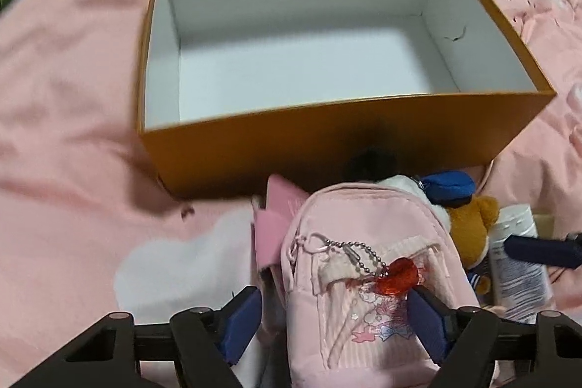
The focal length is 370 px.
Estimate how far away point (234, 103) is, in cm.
33.7
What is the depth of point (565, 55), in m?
0.520
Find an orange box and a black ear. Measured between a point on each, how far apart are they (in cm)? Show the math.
Orange box: pixel (289, 55), depth ~ 36.6 cm
Black ear: pixel (374, 164), depth ~ 23.9 cm
Gap across the image ~ 15.1 cm
Depth gap = 36.6 - 23.9 = 12.7 cm
Total distance = sqrt(gap across the image**2 + depth gap**2) = sqrt(15.1**2 + 12.7**2) = 19.7 cm
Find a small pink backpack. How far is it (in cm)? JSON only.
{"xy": [352, 341], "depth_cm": 14.0}
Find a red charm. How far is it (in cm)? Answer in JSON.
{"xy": [401, 276], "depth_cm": 15.4}
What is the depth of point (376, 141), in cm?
25.1
